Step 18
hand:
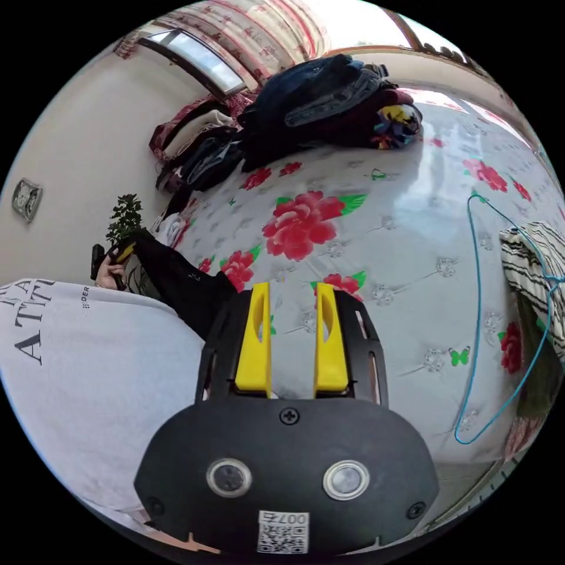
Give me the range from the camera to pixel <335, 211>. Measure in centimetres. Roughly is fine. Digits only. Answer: 35
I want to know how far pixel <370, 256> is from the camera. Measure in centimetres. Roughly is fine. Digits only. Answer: 27
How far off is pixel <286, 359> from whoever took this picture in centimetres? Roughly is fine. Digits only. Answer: 28
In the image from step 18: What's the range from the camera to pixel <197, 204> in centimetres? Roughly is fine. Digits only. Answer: 91
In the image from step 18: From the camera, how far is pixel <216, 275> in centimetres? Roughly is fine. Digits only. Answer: 49
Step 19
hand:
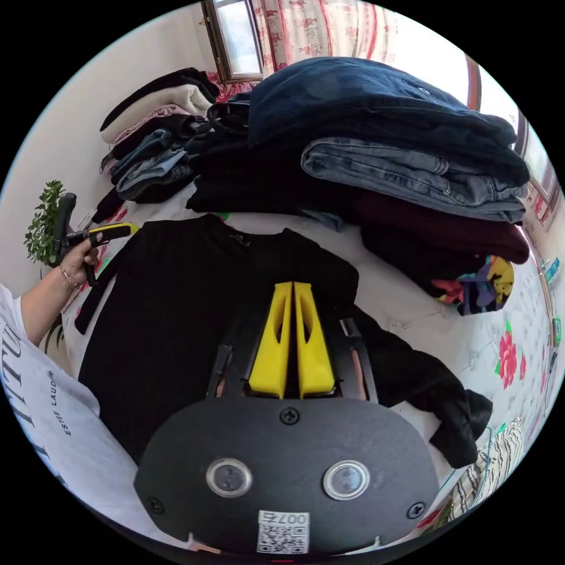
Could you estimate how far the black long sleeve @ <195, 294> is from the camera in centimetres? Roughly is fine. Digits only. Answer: 27
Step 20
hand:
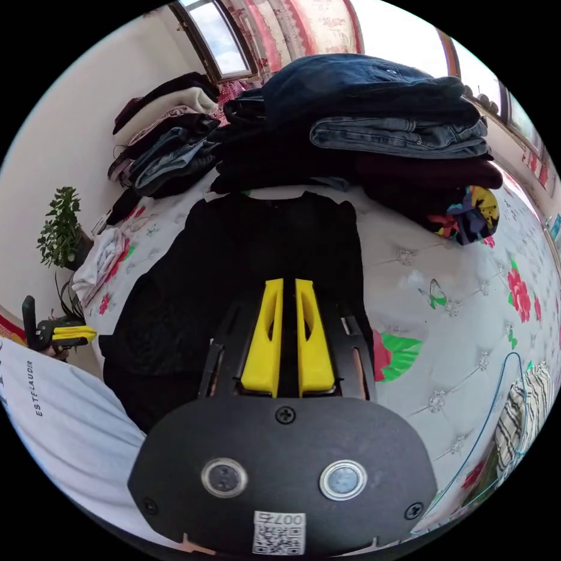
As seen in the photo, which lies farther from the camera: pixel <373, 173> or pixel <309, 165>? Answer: pixel <309, 165>
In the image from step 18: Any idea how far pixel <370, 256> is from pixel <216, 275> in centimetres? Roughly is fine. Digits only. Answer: 42
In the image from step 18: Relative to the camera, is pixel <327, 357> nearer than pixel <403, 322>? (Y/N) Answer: Y
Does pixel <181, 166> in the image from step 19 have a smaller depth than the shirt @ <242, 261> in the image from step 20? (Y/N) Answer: N
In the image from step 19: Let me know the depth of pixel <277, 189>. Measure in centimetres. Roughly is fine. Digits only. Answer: 28
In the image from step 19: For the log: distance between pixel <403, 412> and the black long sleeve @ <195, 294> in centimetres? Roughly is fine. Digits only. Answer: 39
